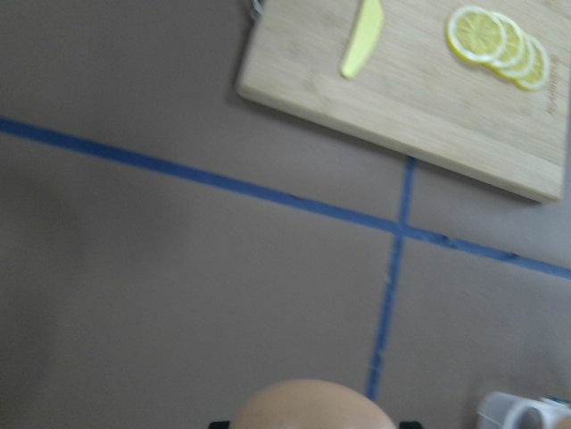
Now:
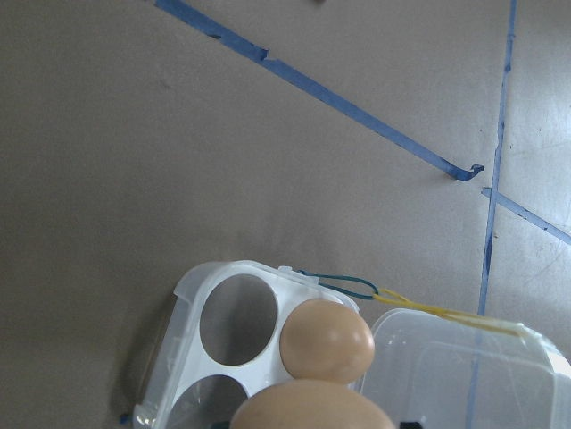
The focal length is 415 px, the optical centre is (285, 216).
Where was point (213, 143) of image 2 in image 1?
[492, 320]
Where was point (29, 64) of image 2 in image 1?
[413, 302]
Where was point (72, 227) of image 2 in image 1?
[436, 383]
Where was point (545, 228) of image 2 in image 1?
out of view
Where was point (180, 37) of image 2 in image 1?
[471, 263]
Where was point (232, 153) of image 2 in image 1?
[502, 324]
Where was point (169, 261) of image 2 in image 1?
[478, 395]
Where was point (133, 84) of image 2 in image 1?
[453, 298]
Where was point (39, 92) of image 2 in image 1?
[417, 315]
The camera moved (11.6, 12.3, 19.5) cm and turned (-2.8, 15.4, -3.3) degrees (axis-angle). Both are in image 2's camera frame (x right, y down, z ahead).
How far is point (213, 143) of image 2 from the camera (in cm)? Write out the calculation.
Match in image 1: (492, 320)
Lens distortion: small
Corrected for the turn = (492, 320) rotated by (2.8, -15.4, 3.3) degrees = (360, 298)
Disparity in y = 298 - 143 = 155 px
Pixels from centre = 298 - 216 = 82 px
Depth = (focal length * move down - pixels from centre * move ahead) / disparity = (415 * 12.3 - 82 * 19.5) / 155 = (5104.5 - 1599) / 155 = 3505.5 / 155 = 22.6 cm
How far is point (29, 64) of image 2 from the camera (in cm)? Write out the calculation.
Match in image 1: (413, 302)
Lens distortion: small
Corrected for the turn = (413, 302) rotated by (2.8, -15.4, 3.3) degrees = (293, 281)
Disparity in x = 293 - 29 = 264 px
Pixels from centre = 293 - 285 = 8 px
Depth = (focal length * move right - pixels from centre * move ahead) / disparity = (415 * 11.6 - 8 * 19.5) / 264 = (4814 - 156) / 264 = 4658 / 264 = 17.6 cm
